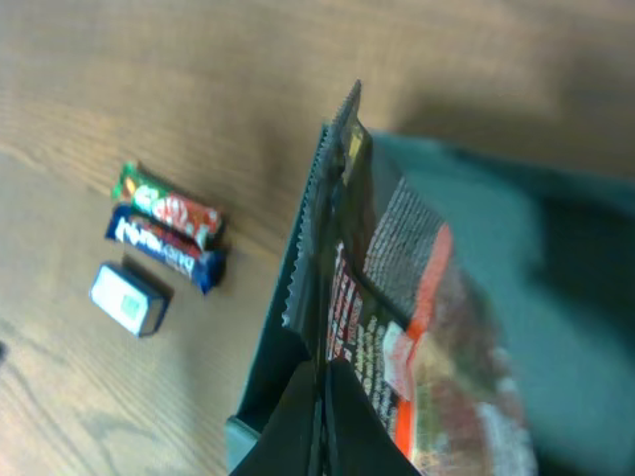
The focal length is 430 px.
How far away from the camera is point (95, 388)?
1.401ft

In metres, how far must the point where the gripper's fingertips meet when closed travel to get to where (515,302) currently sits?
0.196

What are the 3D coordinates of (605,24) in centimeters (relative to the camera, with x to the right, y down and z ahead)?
(16.5, -12.2, 24.2)

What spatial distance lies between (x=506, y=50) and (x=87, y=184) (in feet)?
1.365

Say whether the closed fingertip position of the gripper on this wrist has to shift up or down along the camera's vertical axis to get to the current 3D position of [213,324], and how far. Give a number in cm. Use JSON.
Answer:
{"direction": "down", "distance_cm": 3.8}

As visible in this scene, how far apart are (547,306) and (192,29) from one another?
377 millimetres

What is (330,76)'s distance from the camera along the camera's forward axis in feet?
1.069

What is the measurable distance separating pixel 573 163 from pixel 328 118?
166mm

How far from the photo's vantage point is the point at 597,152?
240mm

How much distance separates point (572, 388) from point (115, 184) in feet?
1.385

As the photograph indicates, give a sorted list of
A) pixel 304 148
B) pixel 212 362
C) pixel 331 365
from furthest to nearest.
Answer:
pixel 212 362, pixel 304 148, pixel 331 365

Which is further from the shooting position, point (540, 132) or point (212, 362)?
point (212, 362)

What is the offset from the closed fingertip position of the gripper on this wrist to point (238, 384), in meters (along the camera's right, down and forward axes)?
(-0.063, 0.083, 0.249)

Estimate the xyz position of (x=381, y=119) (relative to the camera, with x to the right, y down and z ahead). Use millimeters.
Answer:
(45, -84, 303)

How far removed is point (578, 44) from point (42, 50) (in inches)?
22.76

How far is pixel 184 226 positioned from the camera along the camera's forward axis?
35.7 centimetres

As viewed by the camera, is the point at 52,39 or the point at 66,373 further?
the point at 52,39

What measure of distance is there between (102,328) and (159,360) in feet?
0.281

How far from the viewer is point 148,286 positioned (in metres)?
0.398

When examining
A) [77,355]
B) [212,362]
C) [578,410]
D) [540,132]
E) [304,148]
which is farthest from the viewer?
[77,355]

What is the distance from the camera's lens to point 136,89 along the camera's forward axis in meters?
0.433

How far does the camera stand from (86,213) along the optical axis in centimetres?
45.5

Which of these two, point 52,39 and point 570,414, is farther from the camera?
point 52,39

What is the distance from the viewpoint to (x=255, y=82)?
1.182 ft

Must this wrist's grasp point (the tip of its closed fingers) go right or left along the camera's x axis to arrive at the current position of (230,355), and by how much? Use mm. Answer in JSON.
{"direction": "left", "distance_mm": 70}

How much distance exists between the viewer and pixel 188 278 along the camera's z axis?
14.90 inches

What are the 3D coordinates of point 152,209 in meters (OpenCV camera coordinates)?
(-0.145, -0.025, 0.378)
